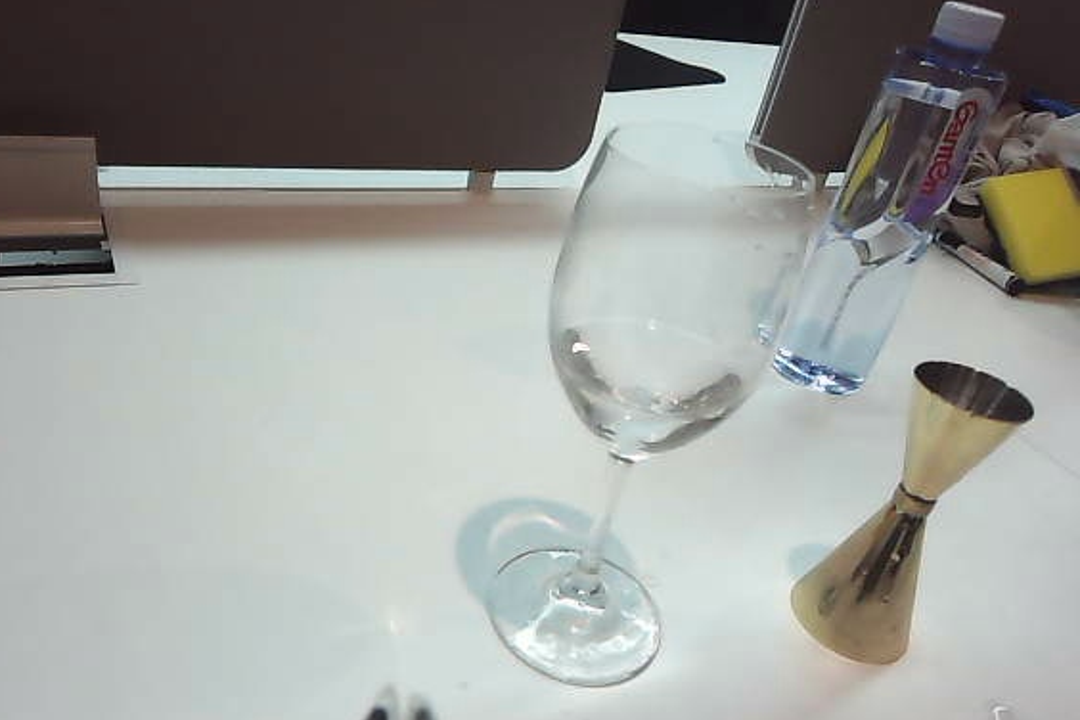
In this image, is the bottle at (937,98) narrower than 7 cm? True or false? True.
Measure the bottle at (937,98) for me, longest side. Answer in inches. 9.2 in.
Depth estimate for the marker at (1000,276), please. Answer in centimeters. 78.7 cm.
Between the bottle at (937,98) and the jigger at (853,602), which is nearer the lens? The jigger.
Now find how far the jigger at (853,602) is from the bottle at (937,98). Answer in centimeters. 28.0 cm.
